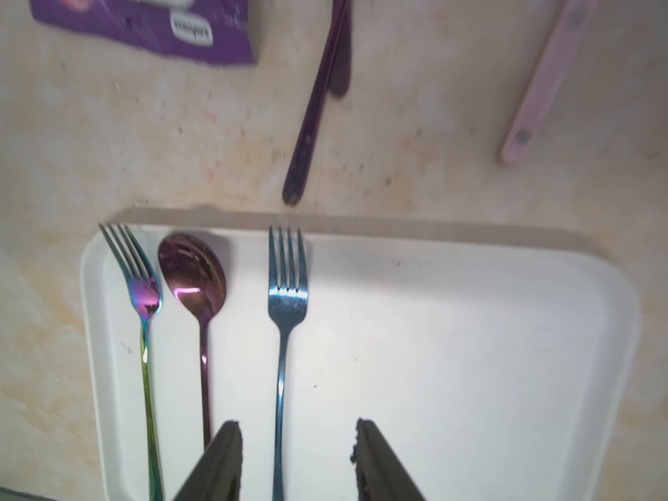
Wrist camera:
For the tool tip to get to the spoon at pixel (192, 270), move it 6 cm to the left, 1 cm up and 7 cm forward.
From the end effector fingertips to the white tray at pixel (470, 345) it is 11 cm.
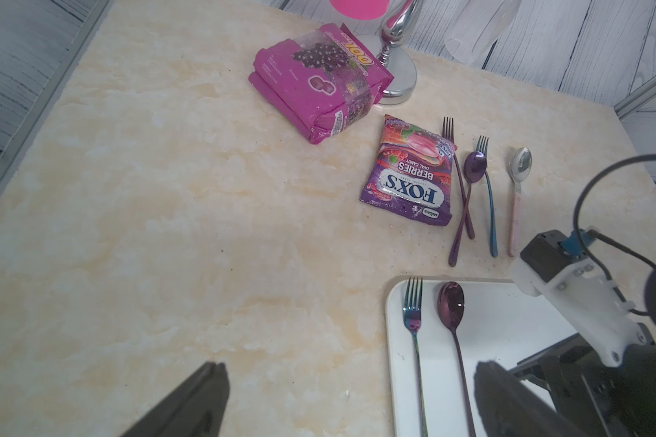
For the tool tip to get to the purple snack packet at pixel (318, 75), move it 3 cm to the left, 8 cm up and 32 cm forward.
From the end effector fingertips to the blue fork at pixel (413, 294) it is 24 cm.
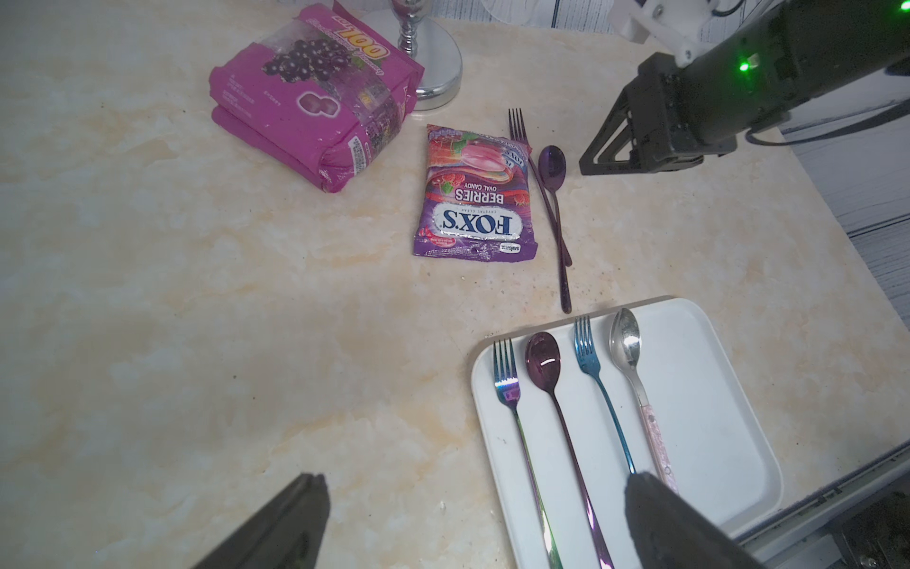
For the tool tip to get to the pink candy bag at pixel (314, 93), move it 13 cm to the left, 11 cm up and 27 cm forward.
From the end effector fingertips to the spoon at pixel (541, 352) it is 22 cm.
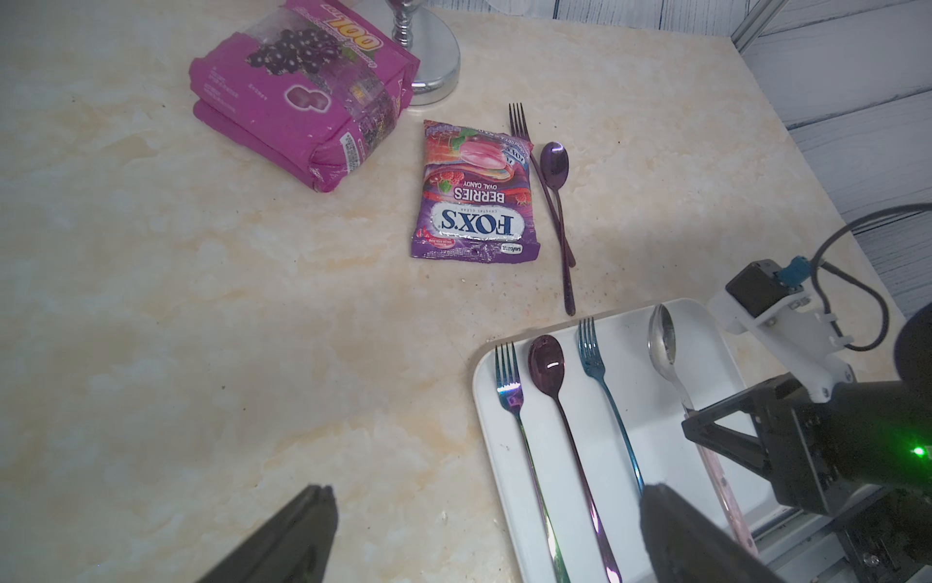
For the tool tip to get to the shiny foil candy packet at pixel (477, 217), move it 0 cm to the right, 1 cm up and 26 cm forward.
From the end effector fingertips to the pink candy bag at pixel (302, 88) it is 32 cm.
